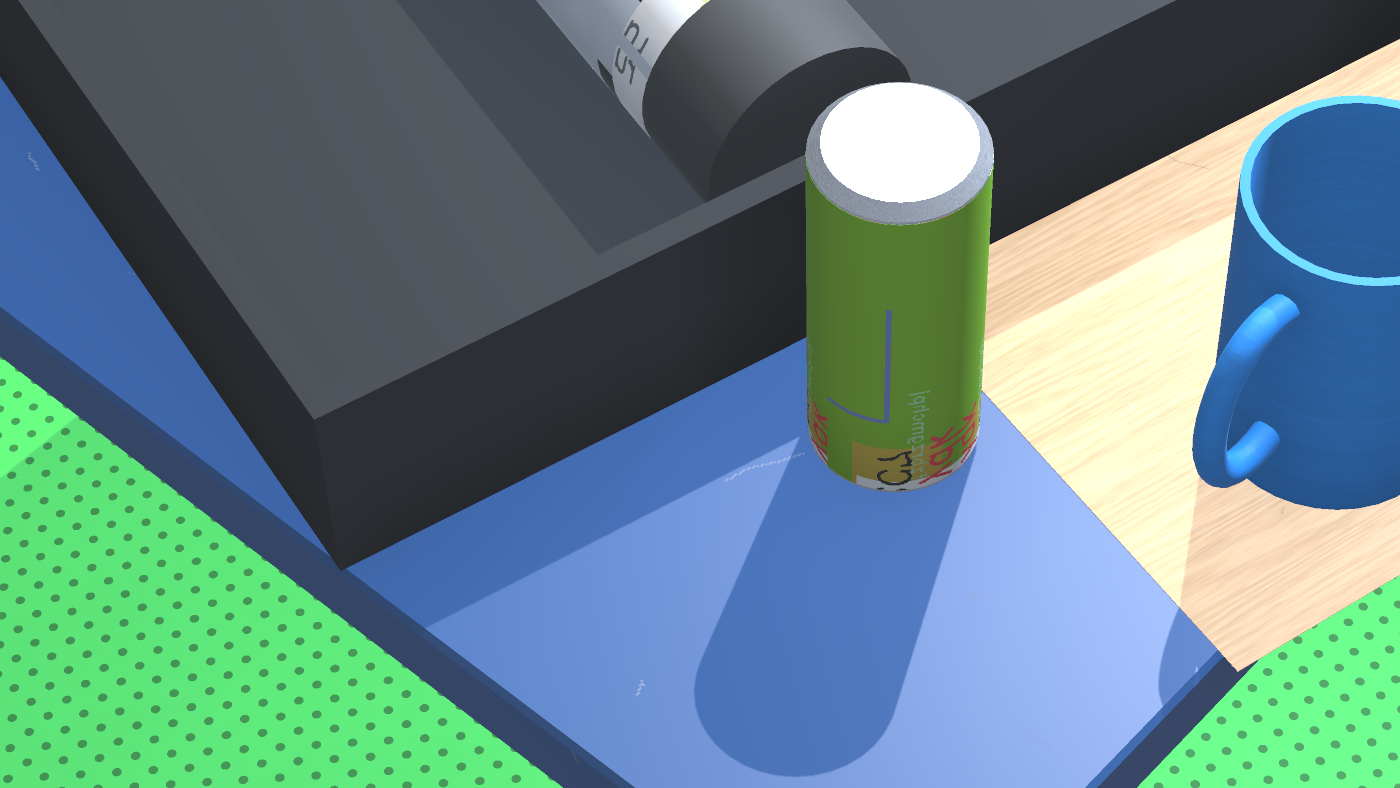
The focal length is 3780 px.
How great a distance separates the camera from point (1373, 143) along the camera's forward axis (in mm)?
1116

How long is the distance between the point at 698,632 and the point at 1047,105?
20.1cm

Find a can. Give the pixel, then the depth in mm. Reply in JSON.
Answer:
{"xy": [896, 283], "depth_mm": 1069}

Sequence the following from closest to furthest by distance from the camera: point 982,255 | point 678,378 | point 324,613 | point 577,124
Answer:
1. point 982,255
2. point 678,378
3. point 577,124
4. point 324,613

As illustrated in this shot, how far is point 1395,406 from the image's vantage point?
110.7cm

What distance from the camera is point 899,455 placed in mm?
1133

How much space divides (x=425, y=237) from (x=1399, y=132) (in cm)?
31.4

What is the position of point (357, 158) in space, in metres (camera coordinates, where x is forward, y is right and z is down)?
(1.238, -0.112, -0.077)

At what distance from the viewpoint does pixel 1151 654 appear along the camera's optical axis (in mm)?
1114

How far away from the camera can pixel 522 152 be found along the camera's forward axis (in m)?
1.238

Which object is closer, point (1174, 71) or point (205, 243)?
point (205, 243)

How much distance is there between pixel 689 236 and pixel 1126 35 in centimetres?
15.9

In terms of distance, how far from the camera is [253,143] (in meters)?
1.244

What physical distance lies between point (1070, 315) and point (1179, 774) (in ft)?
2.760

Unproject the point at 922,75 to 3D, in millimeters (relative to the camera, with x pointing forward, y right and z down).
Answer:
(1255, 74, -106)

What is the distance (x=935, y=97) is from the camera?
42.19 inches

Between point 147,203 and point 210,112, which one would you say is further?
point 210,112

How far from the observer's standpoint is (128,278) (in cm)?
121.3
